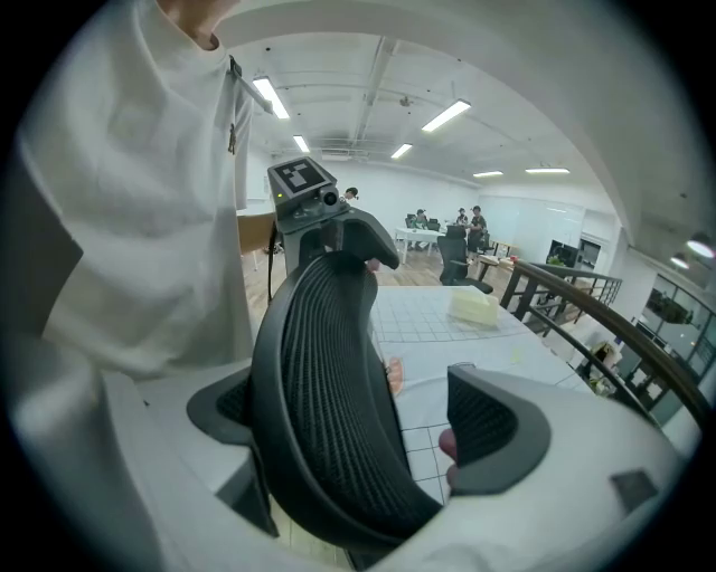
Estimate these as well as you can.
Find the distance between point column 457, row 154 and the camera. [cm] About 451.0 centimetres from the camera.
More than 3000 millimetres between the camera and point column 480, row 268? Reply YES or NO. NO
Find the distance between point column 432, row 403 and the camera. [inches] Roughly 14.3 inches from the viewpoint.
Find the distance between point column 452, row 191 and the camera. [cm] Point column 452, row 191 sits about 532.5 centimetres away.
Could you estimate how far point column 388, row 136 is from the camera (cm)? The depth is 411.2 centimetres.
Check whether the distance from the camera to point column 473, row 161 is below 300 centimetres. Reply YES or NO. NO
